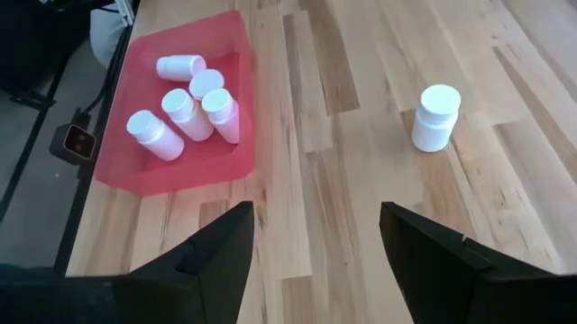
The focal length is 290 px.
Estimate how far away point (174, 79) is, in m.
0.46
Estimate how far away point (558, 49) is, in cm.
34.9
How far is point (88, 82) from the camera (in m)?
2.01
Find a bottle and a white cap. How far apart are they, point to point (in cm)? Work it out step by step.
Bottle: pixel (157, 138), depth ≈ 35.7 cm
White cap: pixel (207, 81), depth ≈ 36.8 cm
Difference in the image plane ≈ 9.3 cm
Depth difference = 36.8 - 35.7 = 1.1 cm
Total distance = √(difference in the image plane² + depth difference²) = √(9.3² + 1.1²) = 9.4 cm
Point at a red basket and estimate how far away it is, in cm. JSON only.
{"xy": [215, 161], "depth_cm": 31.2}
